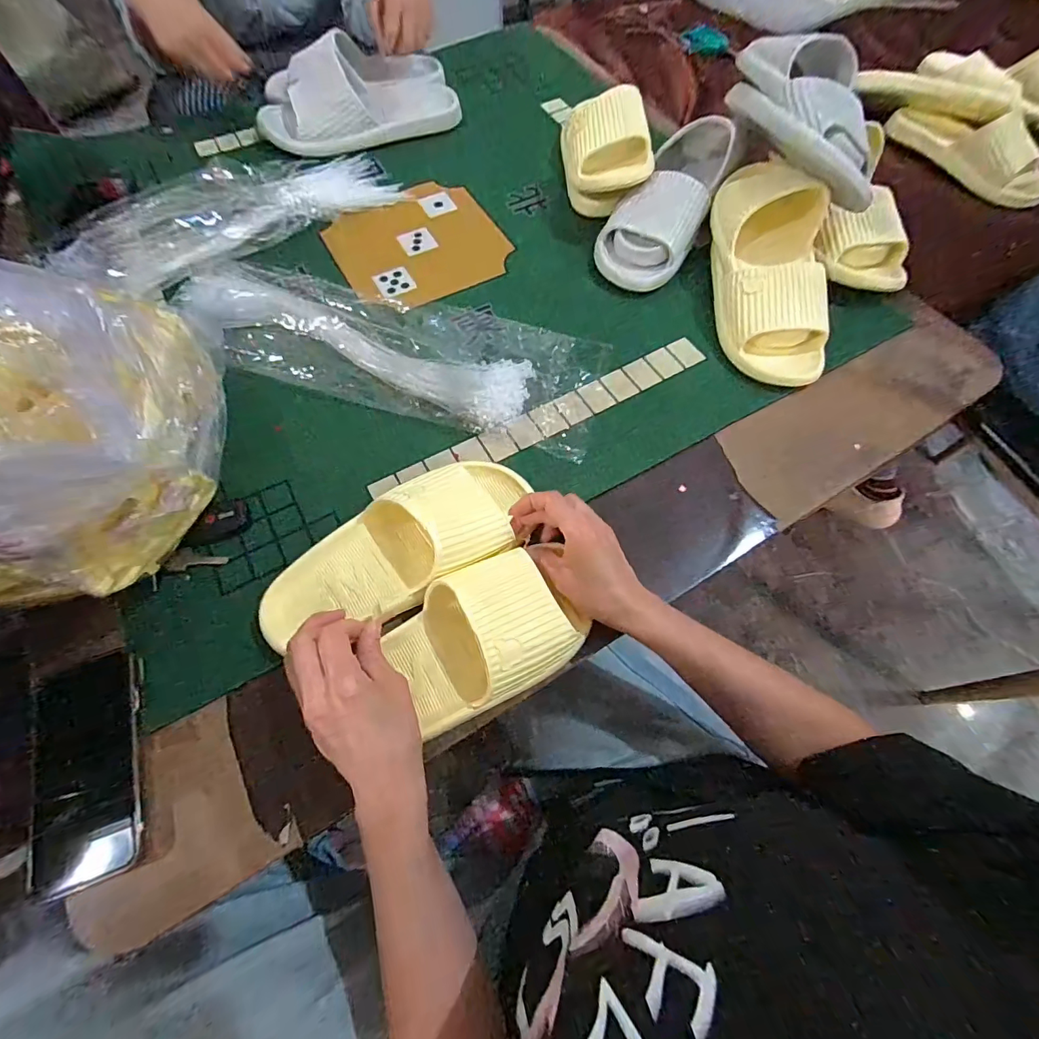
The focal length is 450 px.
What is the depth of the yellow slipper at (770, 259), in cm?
49.9
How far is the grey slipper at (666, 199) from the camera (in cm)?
55.8
